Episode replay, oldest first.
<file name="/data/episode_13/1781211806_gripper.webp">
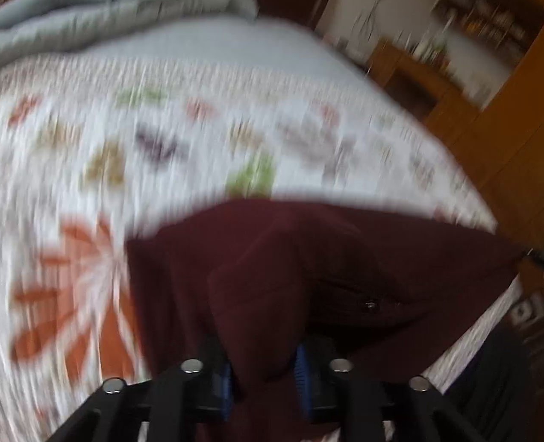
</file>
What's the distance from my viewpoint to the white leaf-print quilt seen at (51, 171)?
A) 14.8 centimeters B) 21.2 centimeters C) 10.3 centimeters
B) 21.2 centimeters
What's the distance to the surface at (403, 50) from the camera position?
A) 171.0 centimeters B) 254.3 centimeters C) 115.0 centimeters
A) 171.0 centimeters
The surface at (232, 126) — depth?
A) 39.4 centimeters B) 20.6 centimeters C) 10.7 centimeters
A) 39.4 centimeters
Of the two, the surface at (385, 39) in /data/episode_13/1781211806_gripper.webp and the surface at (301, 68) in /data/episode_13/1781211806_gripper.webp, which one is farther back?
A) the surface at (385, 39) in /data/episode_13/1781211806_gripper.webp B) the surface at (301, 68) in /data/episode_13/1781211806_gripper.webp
A) the surface at (385, 39) in /data/episode_13/1781211806_gripper.webp
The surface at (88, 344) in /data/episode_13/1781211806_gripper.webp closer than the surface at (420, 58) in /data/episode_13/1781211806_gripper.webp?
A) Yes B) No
A) Yes
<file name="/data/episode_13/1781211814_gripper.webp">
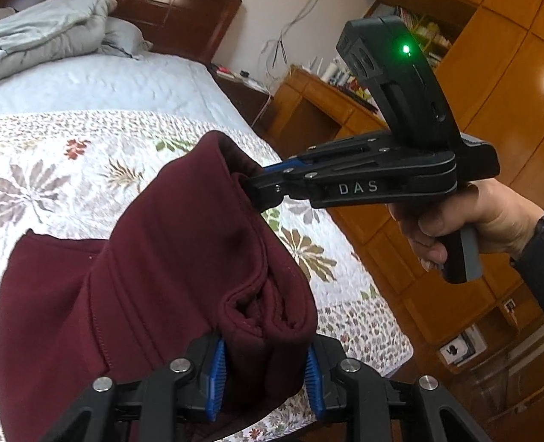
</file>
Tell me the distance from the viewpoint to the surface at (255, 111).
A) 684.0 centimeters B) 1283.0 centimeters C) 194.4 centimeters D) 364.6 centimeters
C) 194.4 centimeters
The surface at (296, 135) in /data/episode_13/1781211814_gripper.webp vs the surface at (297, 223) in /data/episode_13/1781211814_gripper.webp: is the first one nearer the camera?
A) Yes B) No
B) No
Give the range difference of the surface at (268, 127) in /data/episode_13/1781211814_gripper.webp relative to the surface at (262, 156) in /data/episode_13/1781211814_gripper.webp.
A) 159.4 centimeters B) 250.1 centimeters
A) 159.4 centimeters
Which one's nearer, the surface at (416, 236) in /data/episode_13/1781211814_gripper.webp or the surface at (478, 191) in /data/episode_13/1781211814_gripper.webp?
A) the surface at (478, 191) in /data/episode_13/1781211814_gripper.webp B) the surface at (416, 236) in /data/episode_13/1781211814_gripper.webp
A) the surface at (478, 191) in /data/episode_13/1781211814_gripper.webp
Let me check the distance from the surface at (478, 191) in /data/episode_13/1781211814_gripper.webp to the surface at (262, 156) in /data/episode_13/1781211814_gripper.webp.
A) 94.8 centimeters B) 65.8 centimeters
B) 65.8 centimeters
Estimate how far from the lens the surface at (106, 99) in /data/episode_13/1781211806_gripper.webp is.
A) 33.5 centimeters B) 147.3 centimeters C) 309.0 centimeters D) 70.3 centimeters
A) 33.5 centimeters
